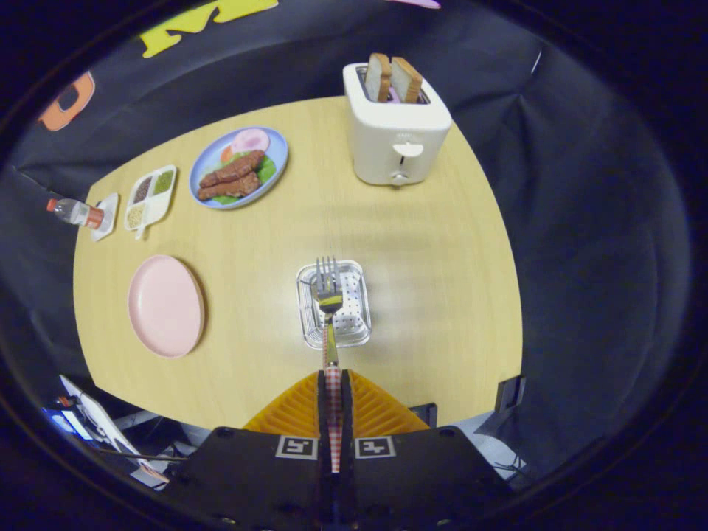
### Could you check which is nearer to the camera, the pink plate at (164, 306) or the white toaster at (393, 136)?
the white toaster

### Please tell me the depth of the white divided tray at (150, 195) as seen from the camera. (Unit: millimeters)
around 355 mm

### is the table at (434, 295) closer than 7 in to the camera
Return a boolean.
false

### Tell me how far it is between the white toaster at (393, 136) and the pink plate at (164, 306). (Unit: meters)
around 0.483 m

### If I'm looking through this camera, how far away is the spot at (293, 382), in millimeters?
around 322 mm

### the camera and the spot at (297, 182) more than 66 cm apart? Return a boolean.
false

